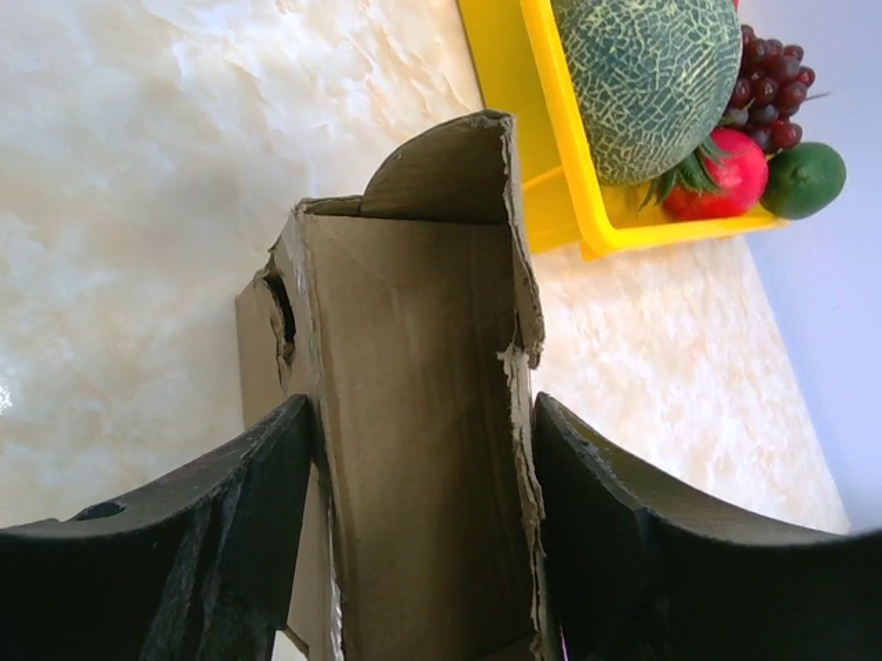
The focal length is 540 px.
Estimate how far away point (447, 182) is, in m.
0.123
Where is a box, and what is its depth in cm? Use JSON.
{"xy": [390, 309], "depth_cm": 12.5}
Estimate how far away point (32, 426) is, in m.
0.156
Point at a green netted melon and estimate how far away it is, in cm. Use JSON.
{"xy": [653, 65], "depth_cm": 26.4}
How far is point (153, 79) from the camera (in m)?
0.198
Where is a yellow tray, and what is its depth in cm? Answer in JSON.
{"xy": [516, 47], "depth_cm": 29.7}
